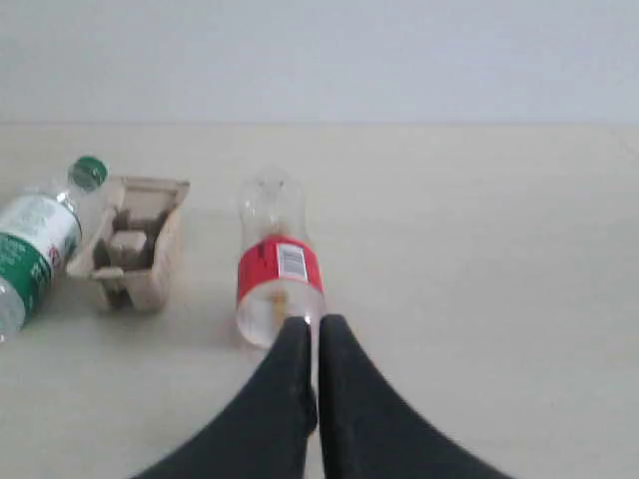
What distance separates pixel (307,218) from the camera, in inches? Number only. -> 19.1
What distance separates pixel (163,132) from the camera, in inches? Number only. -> 25.8
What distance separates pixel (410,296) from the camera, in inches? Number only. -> 15.5
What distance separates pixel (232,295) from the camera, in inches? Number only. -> 15.6
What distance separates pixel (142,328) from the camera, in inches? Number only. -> 14.5
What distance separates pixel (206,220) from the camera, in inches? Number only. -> 19.0
